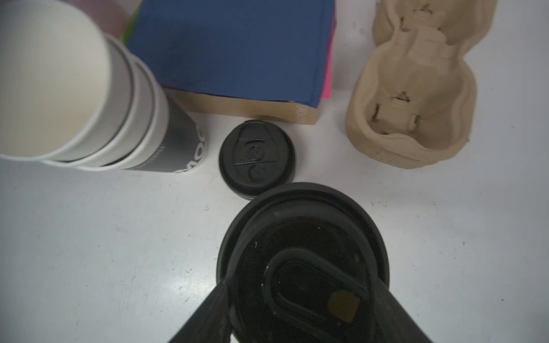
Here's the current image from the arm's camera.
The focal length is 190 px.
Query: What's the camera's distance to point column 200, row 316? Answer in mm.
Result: 68 mm
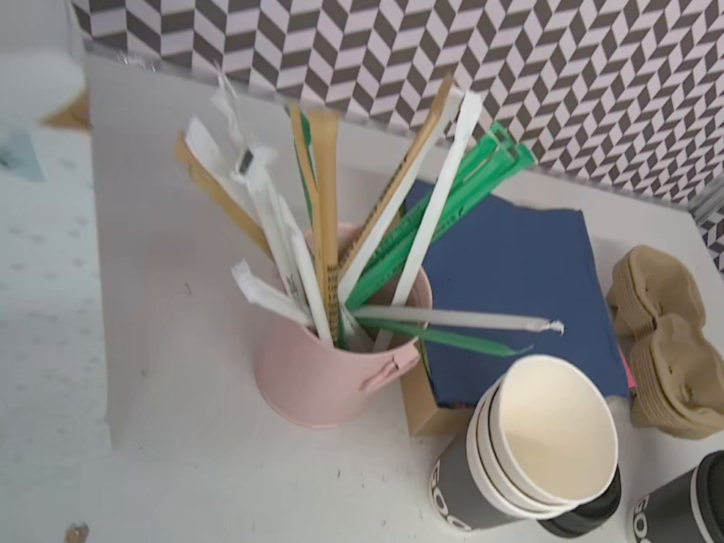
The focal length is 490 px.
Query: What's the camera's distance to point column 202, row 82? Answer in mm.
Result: 547 mm
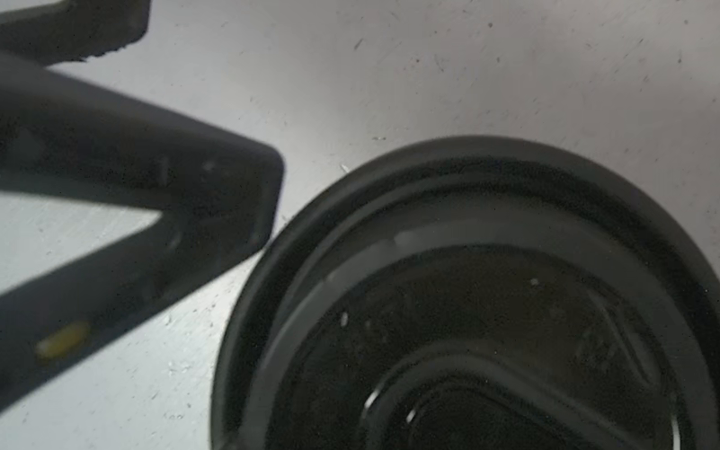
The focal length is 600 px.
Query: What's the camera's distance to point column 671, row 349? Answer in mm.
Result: 80 mm
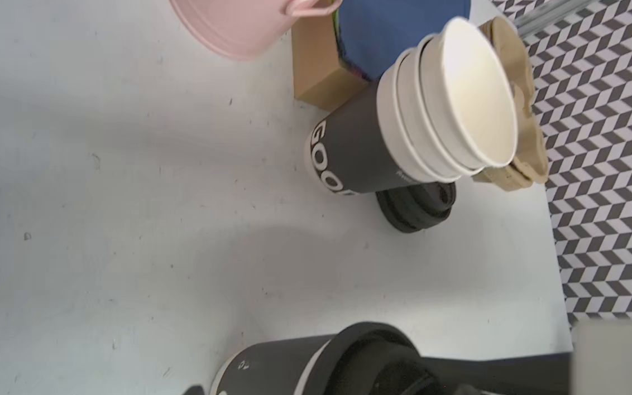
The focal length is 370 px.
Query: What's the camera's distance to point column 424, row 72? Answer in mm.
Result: 217 mm
